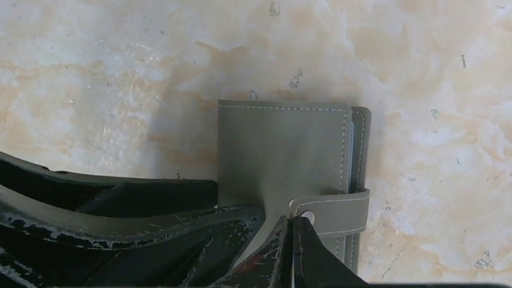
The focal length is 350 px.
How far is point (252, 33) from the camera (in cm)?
18.5
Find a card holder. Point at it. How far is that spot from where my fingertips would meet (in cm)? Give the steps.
Where the fingertips would meet: at (294, 222), depth ≈ 14.9 cm
Card holder: at (293, 144), depth ≈ 17.3 cm
Forward = object depth − fingertip depth = 17.3 − 14.9 = 2.4 cm
Right of the fingertips ≈ -0.2 cm
Down from the fingertips ≈ -3.5 cm
Total distance = √(forward² + right² + down²) = √(2.4² + (-0.2)² + (-3.5)²) = 4.2 cm
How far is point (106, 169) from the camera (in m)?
0.200
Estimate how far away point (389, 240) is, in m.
0.207
